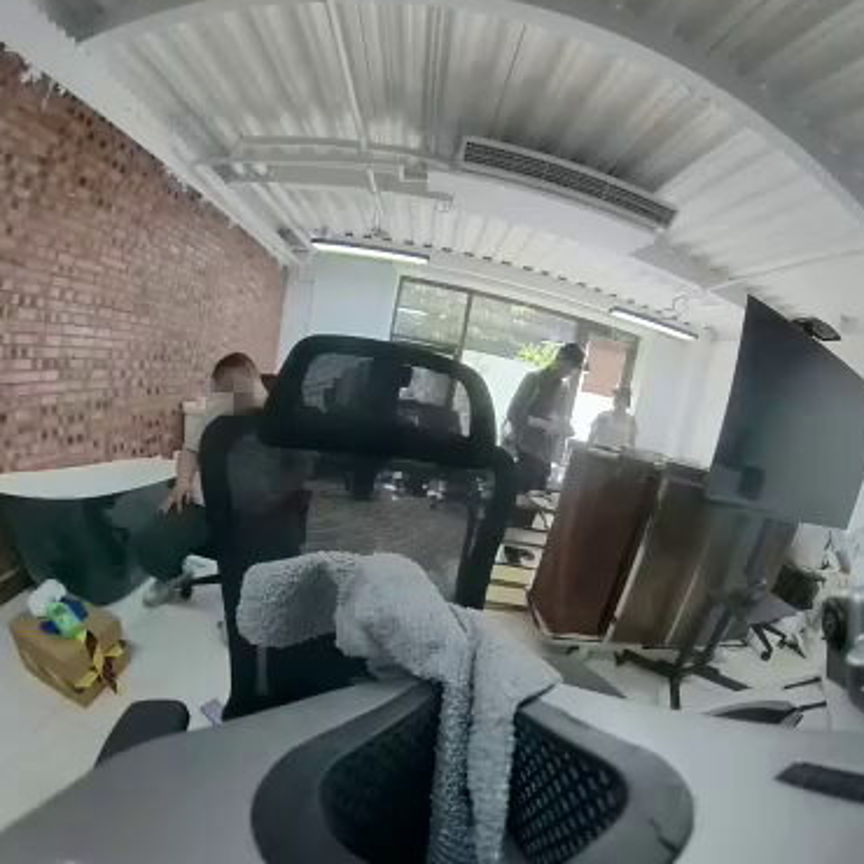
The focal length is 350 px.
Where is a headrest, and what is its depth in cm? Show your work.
Pixel: (365, 398)
Edge pixels: (273, 387), (491, 410)
Apparent size = √((491 - 273)² + (410 - 387)²) = 219 px
Physical size ≈ 29.8 cm
Depth = focal length · physical size / apparent size = 350 · 29.8 / 219 = 47.6 cm
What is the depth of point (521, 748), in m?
0.078
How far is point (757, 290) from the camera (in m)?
2.347
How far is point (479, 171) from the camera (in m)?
1.534
